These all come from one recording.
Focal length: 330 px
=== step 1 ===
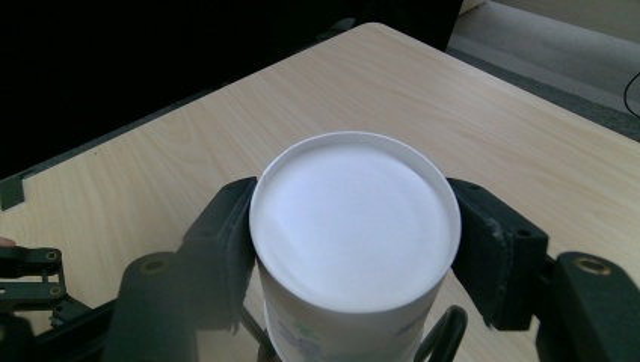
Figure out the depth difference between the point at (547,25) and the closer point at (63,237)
144.5 centimetres

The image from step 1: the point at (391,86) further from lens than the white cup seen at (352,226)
yep

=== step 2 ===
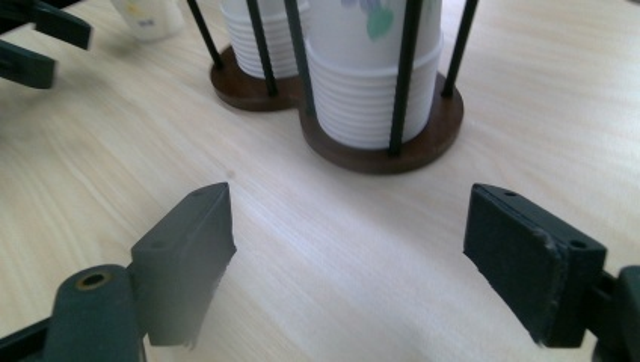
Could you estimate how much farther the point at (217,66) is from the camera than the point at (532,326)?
19.2 centimetres

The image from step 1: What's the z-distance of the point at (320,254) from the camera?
7.6 centimetres

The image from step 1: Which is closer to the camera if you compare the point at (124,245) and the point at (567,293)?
the point at (567,293)

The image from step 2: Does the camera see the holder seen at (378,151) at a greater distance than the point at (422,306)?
yep

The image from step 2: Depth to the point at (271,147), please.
22.0 centimetres

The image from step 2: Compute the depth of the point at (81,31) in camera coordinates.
27.8 centimetres

